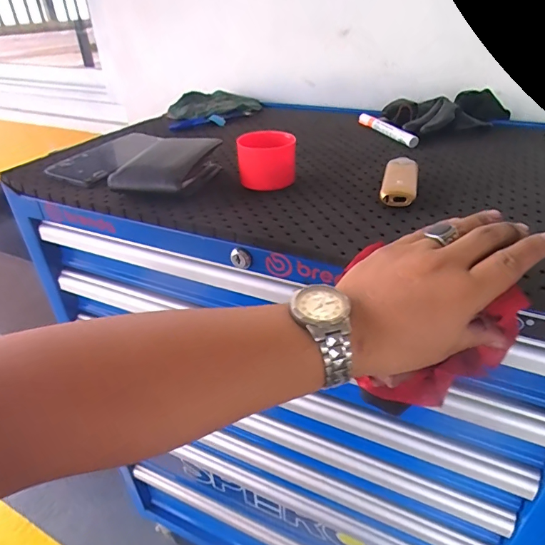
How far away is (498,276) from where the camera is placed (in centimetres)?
26.9

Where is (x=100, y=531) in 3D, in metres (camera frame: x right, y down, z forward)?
(-0.465, 0.700, 1.129)

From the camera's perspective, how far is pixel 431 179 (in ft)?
1.542

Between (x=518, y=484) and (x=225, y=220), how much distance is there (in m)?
0.383

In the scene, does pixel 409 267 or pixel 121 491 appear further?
pixel 121 491

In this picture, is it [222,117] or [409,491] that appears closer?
[409,491]

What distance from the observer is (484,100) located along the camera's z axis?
0.614 meters

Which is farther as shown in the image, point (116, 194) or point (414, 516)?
point (414, 516)

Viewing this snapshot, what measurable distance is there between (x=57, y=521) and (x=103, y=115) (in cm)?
111.4

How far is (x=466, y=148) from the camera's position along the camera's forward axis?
53.6cm

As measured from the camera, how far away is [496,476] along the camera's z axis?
0.419 m

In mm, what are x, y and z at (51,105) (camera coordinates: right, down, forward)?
(-653, -495, 1235)

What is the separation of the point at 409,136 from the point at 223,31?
0.861 metres

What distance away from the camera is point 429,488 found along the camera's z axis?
487 millimetres

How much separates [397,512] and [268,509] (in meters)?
0.246

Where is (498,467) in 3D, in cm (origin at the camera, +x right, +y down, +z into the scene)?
(22.5, 19.4, 41.6)

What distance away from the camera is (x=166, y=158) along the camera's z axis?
0.465m

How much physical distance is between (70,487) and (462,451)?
1177mm

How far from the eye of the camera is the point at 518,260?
0.272 m

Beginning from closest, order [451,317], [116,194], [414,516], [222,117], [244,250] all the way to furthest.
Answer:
[451,317], [244,250], [116,194], [414,516], [222,117]

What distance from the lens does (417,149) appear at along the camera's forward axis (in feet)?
1.821

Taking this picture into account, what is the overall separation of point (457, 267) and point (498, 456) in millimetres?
252

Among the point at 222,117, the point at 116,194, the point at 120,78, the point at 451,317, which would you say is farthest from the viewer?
the point at 120,78
